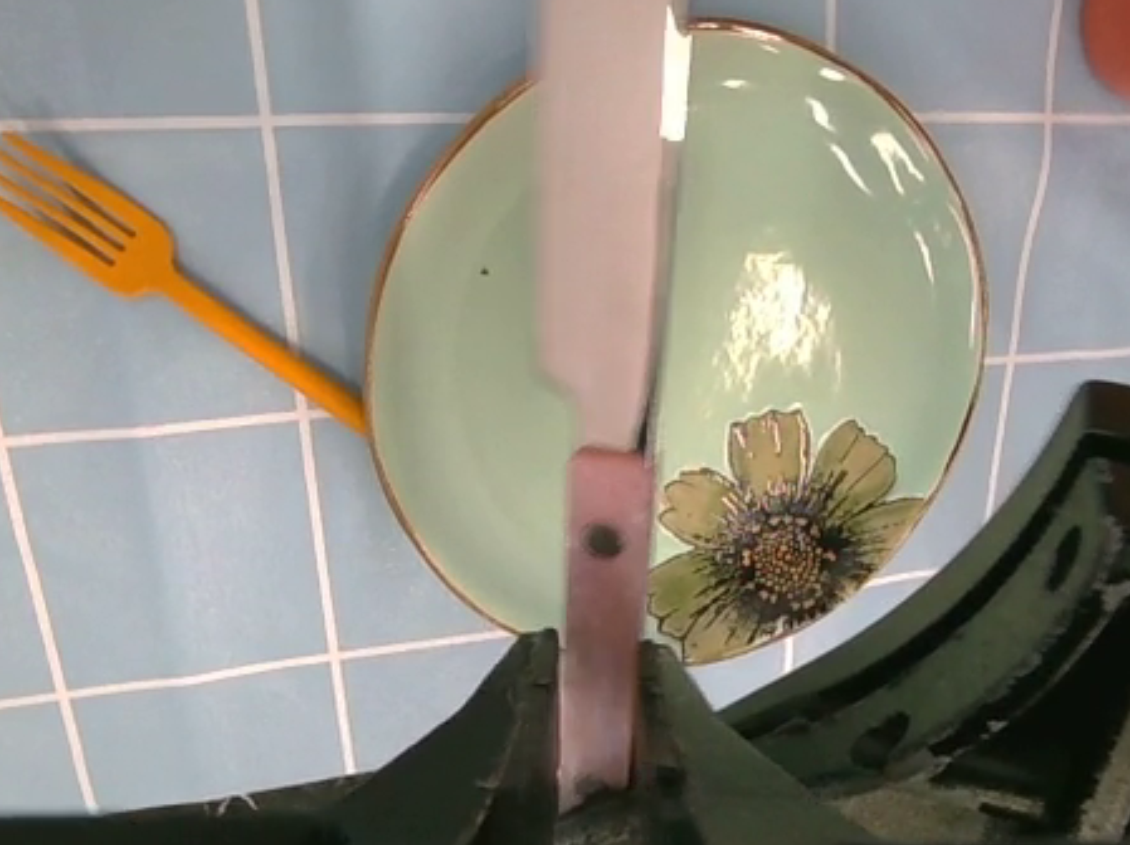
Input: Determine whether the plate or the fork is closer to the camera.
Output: The fork
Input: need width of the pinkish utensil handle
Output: 0.011 m
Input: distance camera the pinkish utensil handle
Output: 0.124 m
